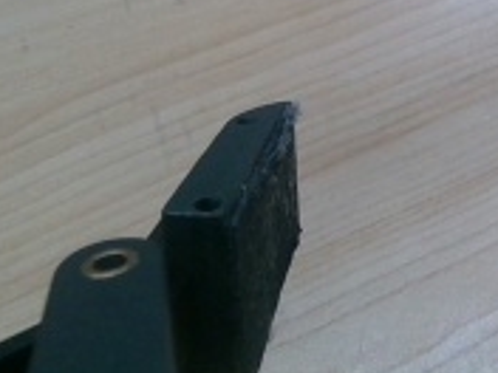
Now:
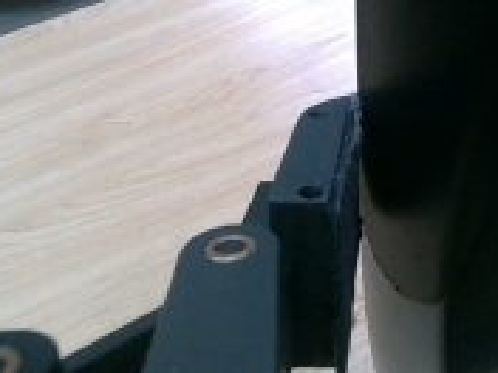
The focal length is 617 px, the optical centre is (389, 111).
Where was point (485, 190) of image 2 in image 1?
moved
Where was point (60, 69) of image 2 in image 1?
out of view
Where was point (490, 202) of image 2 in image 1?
moved
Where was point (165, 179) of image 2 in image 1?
out of view
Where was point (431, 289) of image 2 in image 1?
moved
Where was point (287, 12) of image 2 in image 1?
out of view
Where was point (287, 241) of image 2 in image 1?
on the gripper
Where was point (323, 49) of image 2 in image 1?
out of view
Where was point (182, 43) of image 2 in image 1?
out of view
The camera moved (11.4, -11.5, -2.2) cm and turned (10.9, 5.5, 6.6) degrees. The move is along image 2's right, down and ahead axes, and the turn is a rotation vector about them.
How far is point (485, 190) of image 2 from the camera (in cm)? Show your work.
Match in image 1: it moved, so can't triangulate
Depth by eye ≈ 8.2 cm
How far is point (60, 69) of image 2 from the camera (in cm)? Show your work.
Match in image 1: out of view, so can't triangulate
Depth by eye ≈ 46.7 cm
